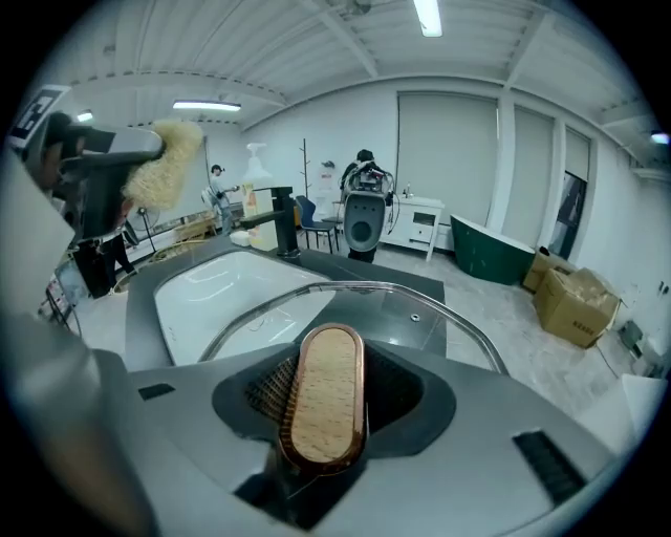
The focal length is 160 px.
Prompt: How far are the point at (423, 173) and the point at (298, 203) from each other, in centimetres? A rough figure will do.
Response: 199 centimetres

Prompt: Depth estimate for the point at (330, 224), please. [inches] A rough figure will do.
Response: 85 inches

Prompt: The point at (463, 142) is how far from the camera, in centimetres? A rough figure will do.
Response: 160 centimetres

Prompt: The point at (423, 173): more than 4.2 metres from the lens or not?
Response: no

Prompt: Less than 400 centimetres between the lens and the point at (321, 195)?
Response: yes

